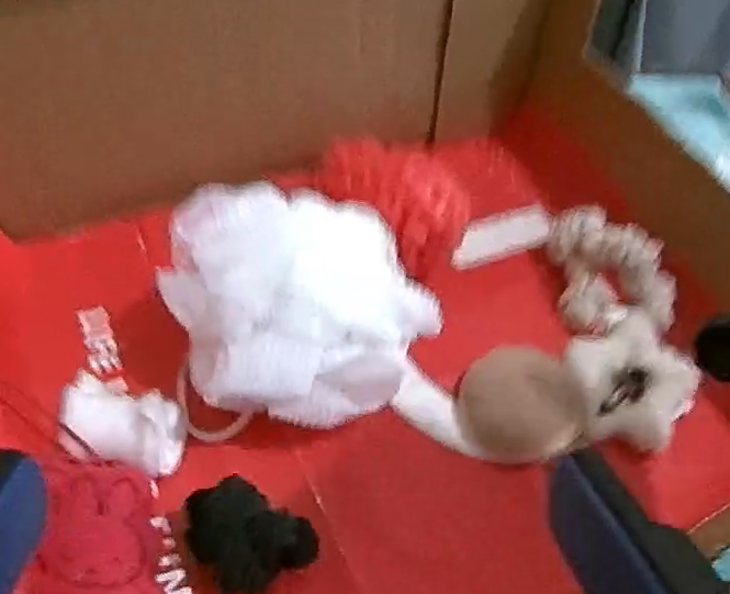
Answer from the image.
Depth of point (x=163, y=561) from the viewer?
I'd estimate 0.222 m.

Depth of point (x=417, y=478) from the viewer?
I'd estimate 0.255 m.

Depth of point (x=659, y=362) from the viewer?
I'd estimate 0.281 m.

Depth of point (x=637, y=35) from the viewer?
I'd estimate 0.710 m.

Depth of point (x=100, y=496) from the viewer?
I'd estimate 0.209 m.

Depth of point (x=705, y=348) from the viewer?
I'd estimate 0.145 m.

